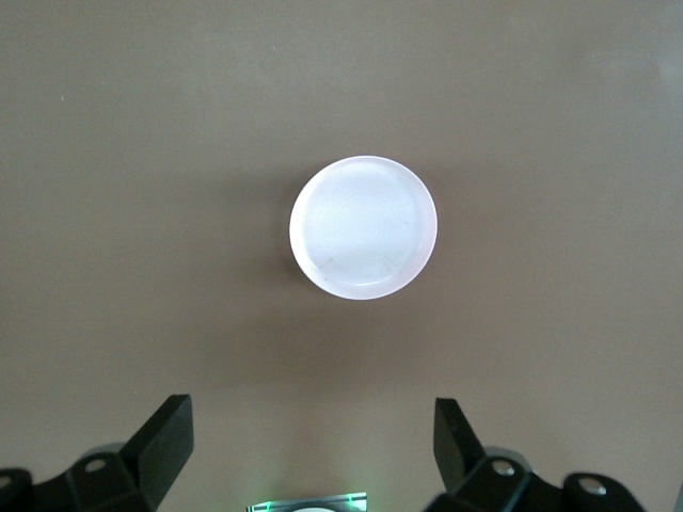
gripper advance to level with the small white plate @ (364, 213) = 0.37 m
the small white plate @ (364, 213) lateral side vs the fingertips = right
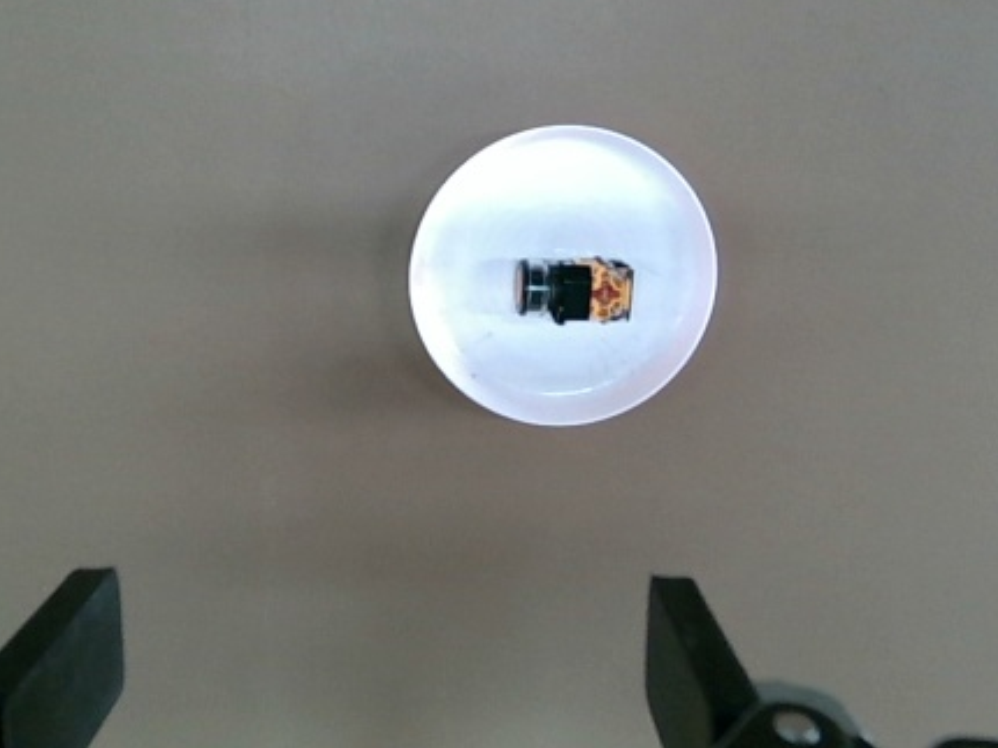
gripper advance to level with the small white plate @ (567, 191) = 0.39 m
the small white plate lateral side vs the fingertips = right
